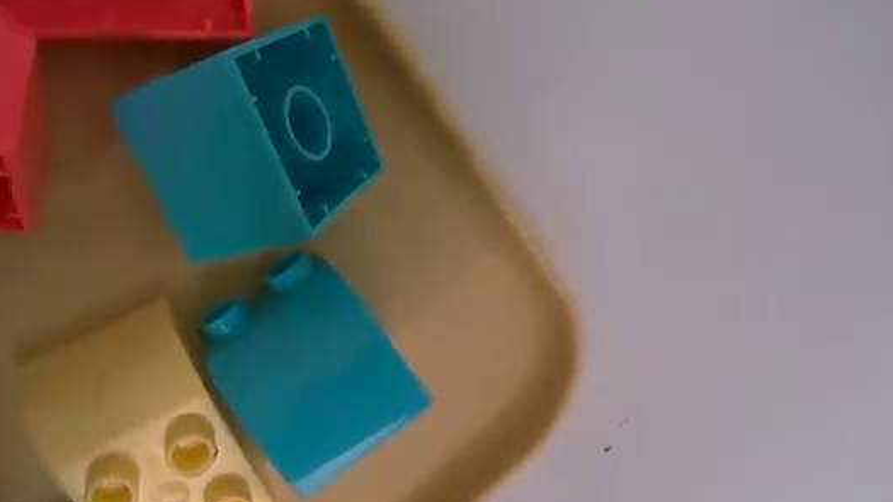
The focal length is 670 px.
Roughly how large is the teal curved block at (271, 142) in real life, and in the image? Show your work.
True span ≈ 4.1 cm
Endpoints: (155, 189), (360, 107)
Apparent span = √((360 − 155)² + (189 − 107)²) = 221 px
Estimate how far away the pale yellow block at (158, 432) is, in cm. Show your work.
True span ≈ 3.2 cm
Endpoints: (62, 485), (213, 403)
Apparent span = √((213 − 62)² + (485 − 403)²) = 172 px
Depth = focal length × true span / apparent span = 670 × 3.2 / 172 = 12.5 cm
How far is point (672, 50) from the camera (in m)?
0.160
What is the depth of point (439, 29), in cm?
14.0
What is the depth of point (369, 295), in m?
0.153
